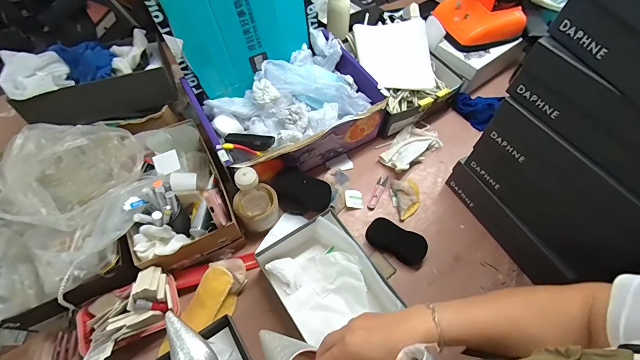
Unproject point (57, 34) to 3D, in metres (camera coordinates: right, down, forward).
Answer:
(-1.736, -0.964, 2.047)

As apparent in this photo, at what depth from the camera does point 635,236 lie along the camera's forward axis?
0.449 m

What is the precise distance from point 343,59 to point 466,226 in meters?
0.505

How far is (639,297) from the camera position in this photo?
275 mm

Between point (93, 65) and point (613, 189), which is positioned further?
point (93, 65)

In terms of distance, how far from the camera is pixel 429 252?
2.208ft

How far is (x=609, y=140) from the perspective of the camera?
1.375 feet

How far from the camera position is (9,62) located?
2.081 ft

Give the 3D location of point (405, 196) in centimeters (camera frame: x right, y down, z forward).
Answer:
(19.9, 3.8, 71.9)

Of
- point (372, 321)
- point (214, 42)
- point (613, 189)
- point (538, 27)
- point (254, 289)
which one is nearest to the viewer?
point (372, 321)

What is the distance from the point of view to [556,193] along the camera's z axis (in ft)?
1.713

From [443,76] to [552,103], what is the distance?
43.9cm

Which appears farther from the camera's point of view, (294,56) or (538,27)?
(538,27)

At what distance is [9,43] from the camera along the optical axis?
1.828 metres

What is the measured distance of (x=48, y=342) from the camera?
0.554m

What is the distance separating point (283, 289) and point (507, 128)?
50.4 cm

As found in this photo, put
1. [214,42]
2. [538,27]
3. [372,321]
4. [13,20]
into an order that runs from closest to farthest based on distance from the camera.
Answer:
[372,321] < [214,42] < [538,27] < [13,20]

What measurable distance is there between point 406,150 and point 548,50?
37.2 cm

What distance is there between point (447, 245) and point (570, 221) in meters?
0.225

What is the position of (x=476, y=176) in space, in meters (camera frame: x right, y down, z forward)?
(0.335, -0.008, 0.666)

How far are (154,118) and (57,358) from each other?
0.493 meters

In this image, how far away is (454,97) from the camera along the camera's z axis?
85.8cm

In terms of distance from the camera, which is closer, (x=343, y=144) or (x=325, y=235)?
(x=325, y=235)
